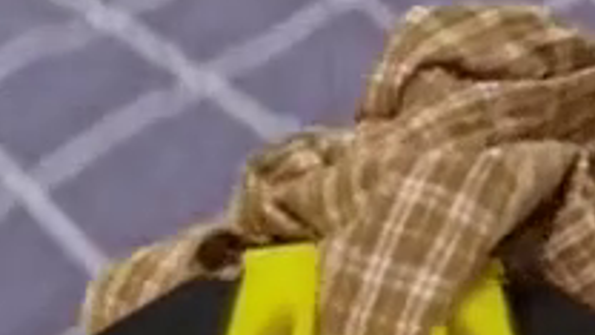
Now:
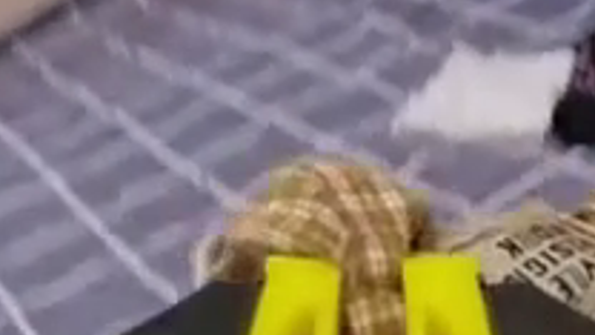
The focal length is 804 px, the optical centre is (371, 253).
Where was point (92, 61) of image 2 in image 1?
out of view
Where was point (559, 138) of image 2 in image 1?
out of view
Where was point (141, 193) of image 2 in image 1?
out of view
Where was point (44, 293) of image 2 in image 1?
out of view
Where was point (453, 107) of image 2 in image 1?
out of view
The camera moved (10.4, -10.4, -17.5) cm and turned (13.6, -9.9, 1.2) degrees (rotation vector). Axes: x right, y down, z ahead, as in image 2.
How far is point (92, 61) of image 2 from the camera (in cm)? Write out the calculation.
In image 1: out of view, so can't triangulate
Estimated depth ≈ 167.0 cm
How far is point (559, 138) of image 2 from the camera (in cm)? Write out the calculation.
In image 1: out of view, so can't triangulate
Estimated depth ≈ 115.7 cm
